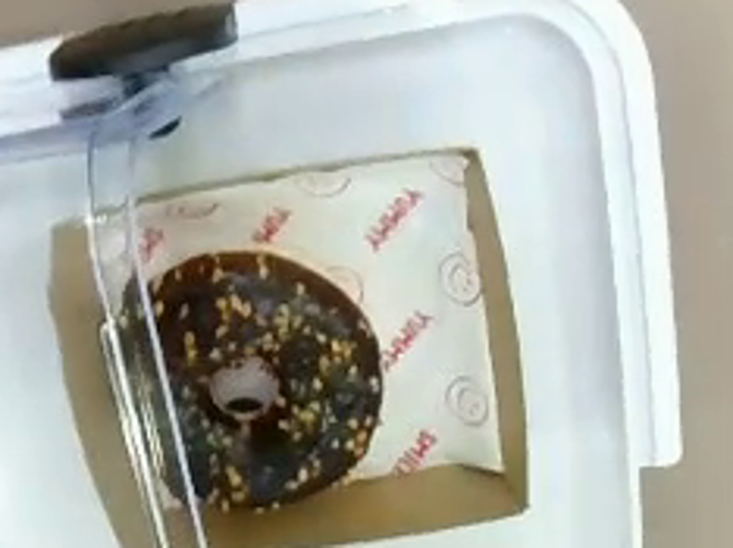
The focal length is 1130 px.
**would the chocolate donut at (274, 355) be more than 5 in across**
no

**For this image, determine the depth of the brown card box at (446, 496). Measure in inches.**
15.6 in

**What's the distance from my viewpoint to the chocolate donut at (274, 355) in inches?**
14.5 in

